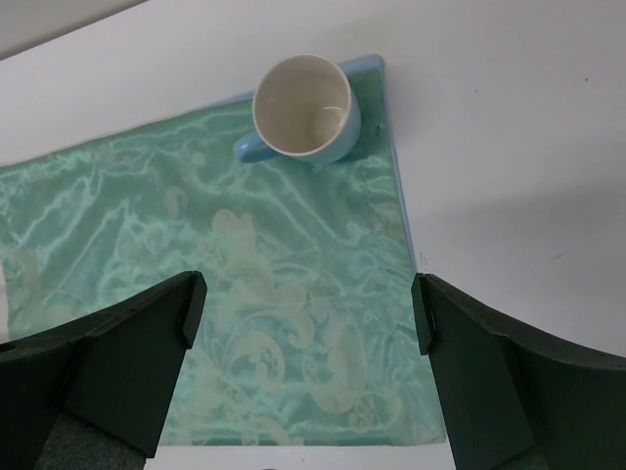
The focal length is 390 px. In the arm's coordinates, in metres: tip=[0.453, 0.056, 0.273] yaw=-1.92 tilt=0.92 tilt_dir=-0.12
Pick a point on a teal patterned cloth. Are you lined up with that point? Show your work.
Teal patterned cloth: at (305, 356)
Where the gripper would land if it went straight down: (386, 255)
Gap right in the picture ≈ -0.087 m
Gap up in the picture ≈ -0.111 m
Picture right, in the arm's axes = (cos(yaw), sin(yaw)) = (cos(-1.92), sin(-1.92)) = (-0.342, -0.940)
Picture up, in the arm's axes = (-sin(yaw), cos(yaw)) = (0.940, -0.342)
Move = gap right × picture right + gap up × picture up = -0.087 × (-0.342, -0.940) + (-0.111) × (0.940, -0.342) = (-0.075, 0.120) m
New position = tip + move = (0.453, 0.056) + (-0.075, 0.120) = (0.378, 0.176) m
Distance to move = √((-0.075)² + 0.120²) = 0.142 m
Lined up (within 0.02 m)? 0.142 ≥ 0.02, so no
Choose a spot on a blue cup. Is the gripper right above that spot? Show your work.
Blue cup: at (305, 107)
Where the gripper would land if it went straight down: (386, 255)
Gap right in the picture ≈ -0.076 m
Gap up in the picture ≈ 0.146 m
Picture right, in the arm's axes = (cos(yaw), sin(yaw)) = (cos(-1.92), sin(-1.92)) = (-0.342, -0.940)
Picture up, in the arm's axes = (-sin(yaw), cos(yaw)) = (0.940, -0.342)
Move = gap right × picture right + gap up × picture up = -0.076 × (-0.342, -0.940) + 0.146 × (0.940, -0.342) = (0.163, 0.022) m
New position = tip + move = (0.453, 0.056) + (0.163, 0.022) = (0.616, 0.078) m
Distance to move = √(0.163² + 0.022²) = 0.164 m
Lined up (within 0.02 m)? 0.164 ≥ 0.02, so no
